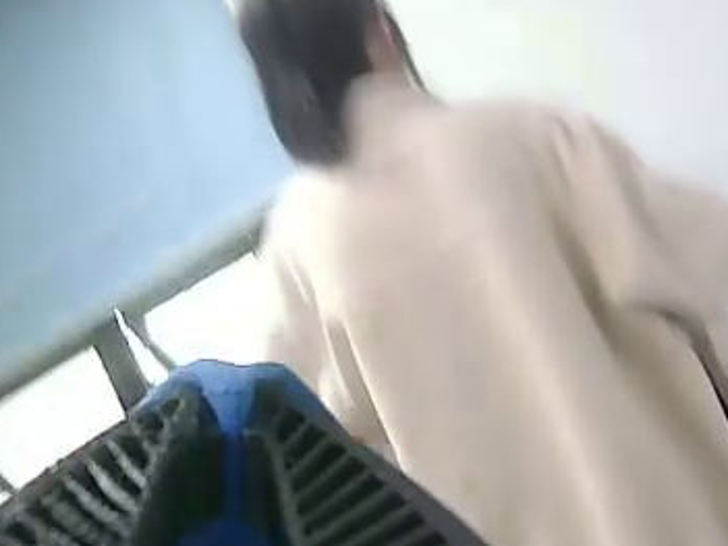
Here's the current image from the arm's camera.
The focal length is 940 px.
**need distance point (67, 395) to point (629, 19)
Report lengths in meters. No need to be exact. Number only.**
1.7

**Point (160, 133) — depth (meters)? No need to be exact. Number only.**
2.2

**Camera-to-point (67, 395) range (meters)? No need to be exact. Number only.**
2.5

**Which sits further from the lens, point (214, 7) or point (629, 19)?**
point (214, 7)

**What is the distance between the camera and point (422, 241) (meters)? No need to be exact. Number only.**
1.0

